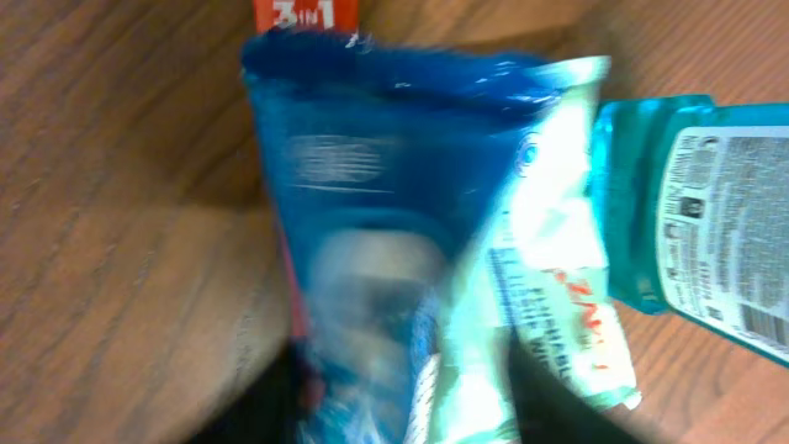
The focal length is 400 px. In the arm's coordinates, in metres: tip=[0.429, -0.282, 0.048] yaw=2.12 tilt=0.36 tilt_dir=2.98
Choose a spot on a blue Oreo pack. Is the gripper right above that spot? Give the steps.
Blue Oreo pack: at (392, 220)
Where the gripper would land: (354, 289)
Error right in the picture ≈ 0.000 m
Error up in the picture ≈ 0.036 m
Picture right, in the arm's axes = (cos(yaw), sin(yaw)) = (cos(2.12), sin(2.12)) = (-0.522, 0.853)
Picture up, in the arm's axes = (-sin(yaw), cos(yaw)) = (-0.853, -0.522)
Move = error right × picture right + error up × picture up = 0.000 × (-0.522, 0.853) + 0.036 × (-0.853, -0.522) = (-0.031, -0.019) m
Goal = tip + move = (0.429, -0.282) + (-0.031, -0.019) = (0.398, -0.301) m
Length of the move = √((-0.031)² + (-0.019)²) = 0.036 m
Lined up (within 0.02 m)? 0.036 ≥ 0.02, so no
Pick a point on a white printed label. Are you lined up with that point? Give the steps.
White printed label: at (721, 236)
Where the gripper would land: (354, 289)
Error right in the picture ≈ 0.088 m
Error up in the picture ≈ 0.029 m
Picture right, in the arm's axes = (cos(yaw), sin(yaw)) = (cos(2.12), sin(2.12)) = (-0.522, 0.853)
Picture up, in the arm's axes = (-sin(yaw), cos(yaw)) = (-0.853, -0.522)
Move = error right × picture right + error up × picture up = 0.088 × (-0.522, 0.853) + 0.029 × (-0.853, -0.522) = (-0.071, 0.060) m
Goal = tip + move = (0.429, -0.282) + (-0.071, 0.060) = (0.358, -0.222) m
Length of the move = √((-0.071)² + 0.060²) = 0.093 m
Lined up (within 0.02 m)? 0.093 ≥ 0.02, so no
